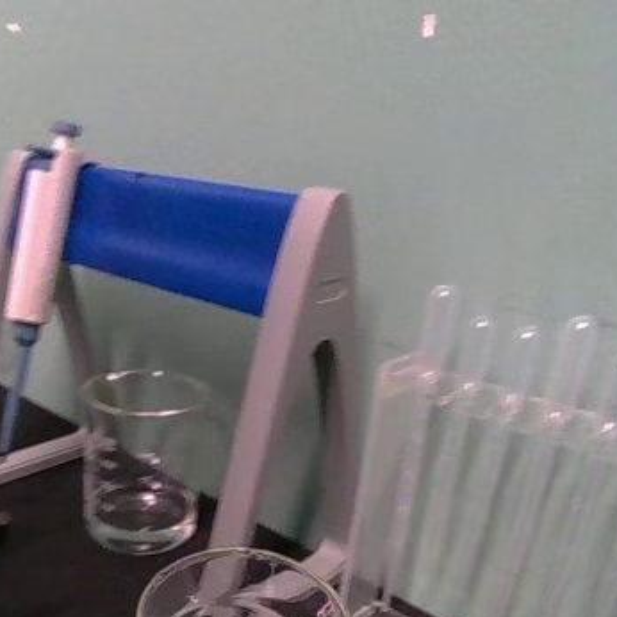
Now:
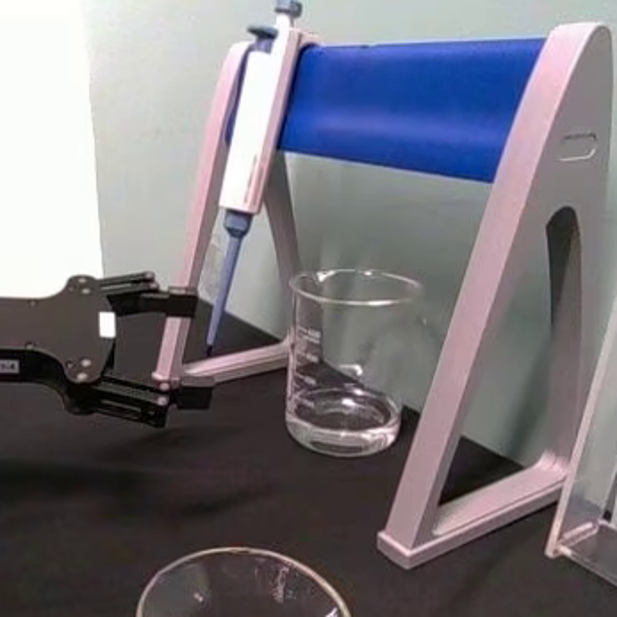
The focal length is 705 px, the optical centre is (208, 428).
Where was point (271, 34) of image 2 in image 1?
[51, 155]
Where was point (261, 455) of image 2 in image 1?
[63, 562]
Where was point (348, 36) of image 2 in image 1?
[126, 146]
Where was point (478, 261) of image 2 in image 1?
[254, 390]
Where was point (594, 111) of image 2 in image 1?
[341, 261]
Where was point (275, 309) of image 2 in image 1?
[70, 394]
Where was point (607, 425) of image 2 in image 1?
[373, 524]
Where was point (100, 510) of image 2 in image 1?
out of view
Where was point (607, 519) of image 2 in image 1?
[381, 599]
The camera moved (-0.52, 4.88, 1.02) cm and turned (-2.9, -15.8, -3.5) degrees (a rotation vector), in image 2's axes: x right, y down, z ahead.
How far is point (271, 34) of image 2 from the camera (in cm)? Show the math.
Match in image 1: (51, 155)
Lens distortion: small
Without the rotation = (51, 155) rotated by (2.9, 15.8, 3.5) degrees = (265, 116)
Parallax in y = 116 - 34 = 82 px
Pixels from centre = 116 - 428 = -312 px
Depth = (focal length × move down - pixels from centre × move ahead) / parallax = (705 × 4.88 - (-312) × 1.02) / 82 = (3440.4 - (-318.24)) / 82 = 3758.64 / 82 = 45.8 cm
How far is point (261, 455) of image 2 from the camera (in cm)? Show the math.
Match in image 1: (63, 562)
Lens distortion: small
Without the rotation = (63, 562) rotated by (2.9, 15.8, 3.5) degrees = (253, 520)
Parallax in y = 520 - 455 = 65 px
Pixels from centre = 520 - 428 = 92 px
Depth = (focal length × move down - pixels from centre × move ahead) / parallax = (705 × 4.88 - 92 × 1.02) / 65 = (3440.4 - 93.84) / 65 = 3346.56 / 65 = 51.5 cm
